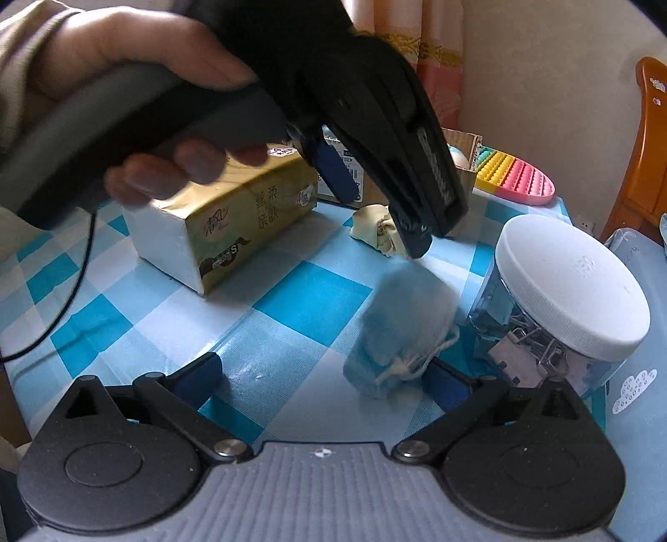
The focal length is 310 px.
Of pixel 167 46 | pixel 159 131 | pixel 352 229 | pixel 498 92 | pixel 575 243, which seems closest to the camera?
pixel 167 46

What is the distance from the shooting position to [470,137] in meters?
0.285

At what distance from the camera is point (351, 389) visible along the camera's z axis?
145mm

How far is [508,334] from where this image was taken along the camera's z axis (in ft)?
0.453

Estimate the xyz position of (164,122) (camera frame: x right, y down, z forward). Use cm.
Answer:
(-5.4, -5.5, 8.5)

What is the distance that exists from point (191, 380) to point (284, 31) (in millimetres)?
126

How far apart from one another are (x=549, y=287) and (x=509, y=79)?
1.041 m

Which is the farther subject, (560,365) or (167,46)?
(560,365)

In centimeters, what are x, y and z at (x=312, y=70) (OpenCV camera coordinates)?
(-0.4, -6.7, 8.0)

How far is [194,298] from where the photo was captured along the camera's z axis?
7.34 inches

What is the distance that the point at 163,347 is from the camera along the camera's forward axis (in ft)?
0.515

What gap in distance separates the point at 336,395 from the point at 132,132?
0.139m

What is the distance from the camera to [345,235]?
0.796ft

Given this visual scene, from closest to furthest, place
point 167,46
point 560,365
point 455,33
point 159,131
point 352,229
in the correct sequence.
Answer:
point 167,46 → point 159,131 → point 560,365 → point 352,229 → point 455,33

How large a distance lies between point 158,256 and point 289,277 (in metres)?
0.094

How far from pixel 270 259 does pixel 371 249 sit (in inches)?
2.94

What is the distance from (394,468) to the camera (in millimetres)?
55

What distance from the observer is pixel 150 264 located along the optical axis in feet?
0.693

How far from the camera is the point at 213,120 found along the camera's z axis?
96 mm

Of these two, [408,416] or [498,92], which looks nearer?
[408,416]

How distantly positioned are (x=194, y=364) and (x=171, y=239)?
8.5cm

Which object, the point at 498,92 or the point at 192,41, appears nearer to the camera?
the point at 192,41

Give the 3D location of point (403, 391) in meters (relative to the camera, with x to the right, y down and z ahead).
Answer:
(0.039, 0.052, 0.143)
